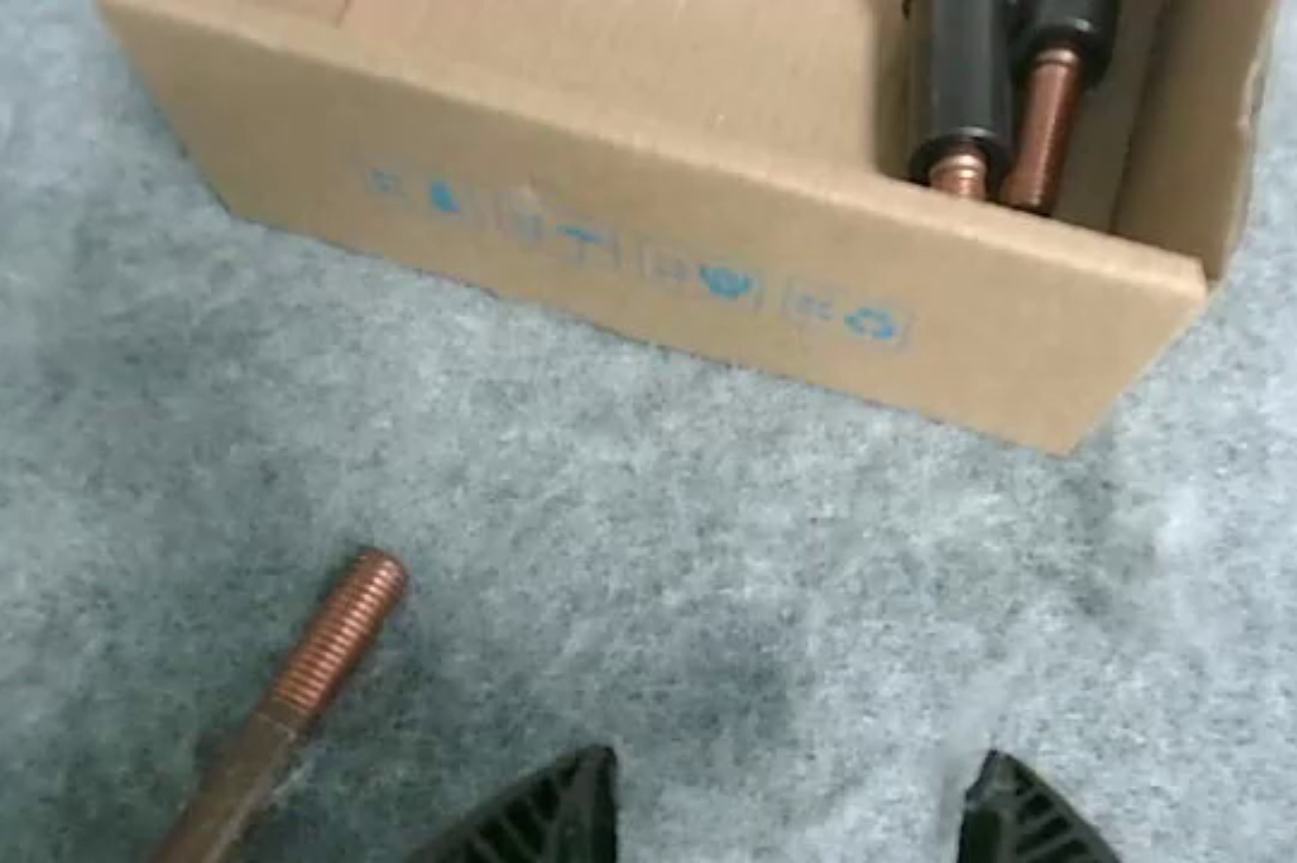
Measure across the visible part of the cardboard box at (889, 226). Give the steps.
Actual size ≈ 14.9 cm
Endpoints: (281, 226), (1238, 226)
Size in the image = 1238 − 281 = 957 px
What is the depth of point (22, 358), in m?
0.181
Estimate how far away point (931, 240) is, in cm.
13.8
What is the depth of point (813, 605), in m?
0.171
